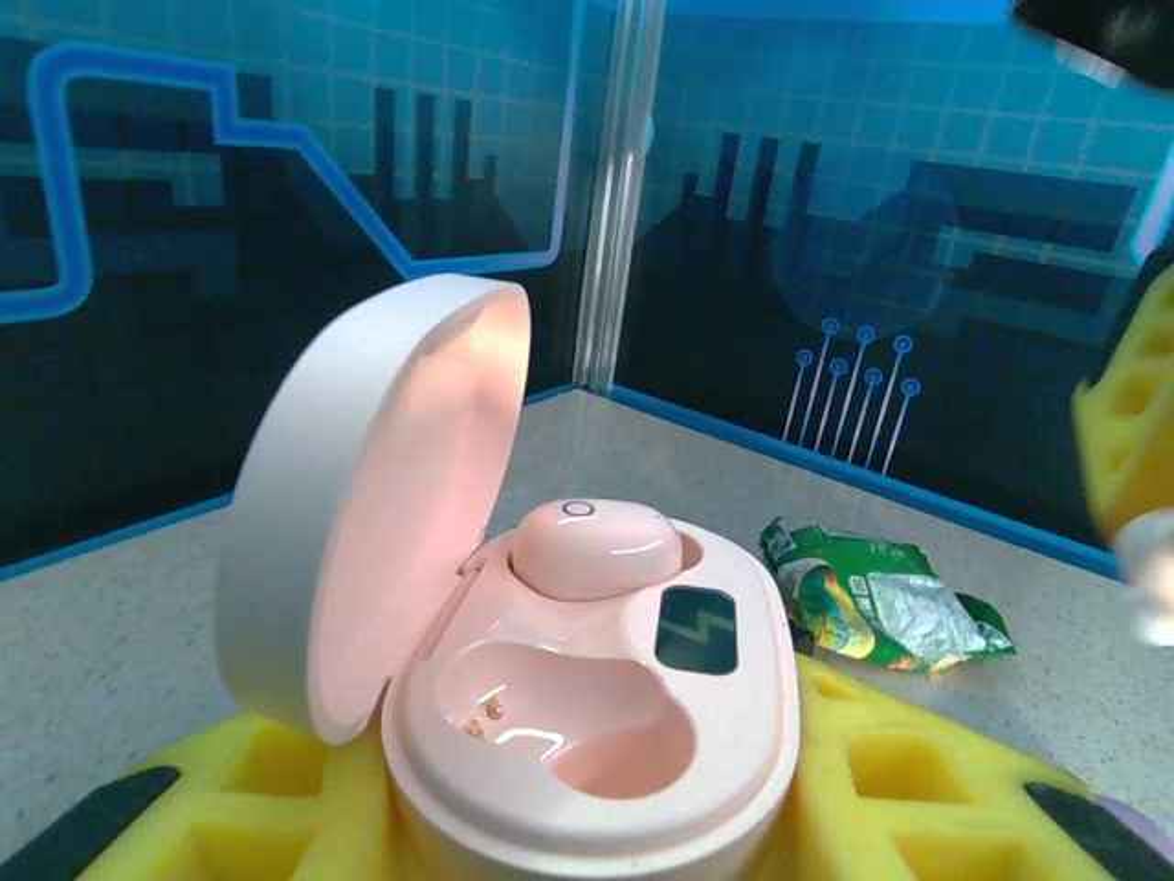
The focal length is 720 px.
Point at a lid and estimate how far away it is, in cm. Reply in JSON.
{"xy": [312, 604], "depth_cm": 5.2}
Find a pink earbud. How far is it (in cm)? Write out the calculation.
Pixel: (580, 549)
Edge pixels: (512, 550), (681, 550)
Span in pixels = 681 - 512 = 169 px
True span ≈ 2.1 cm
Distance from the camera = focal length * true span / span in pixels = 720 * 2.1 / 169 = 8.9 cm
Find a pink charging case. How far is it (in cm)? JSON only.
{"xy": [589, 735], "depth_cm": 6.8}
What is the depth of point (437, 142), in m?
0.62
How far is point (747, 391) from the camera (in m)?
0.81
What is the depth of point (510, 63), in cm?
66.0
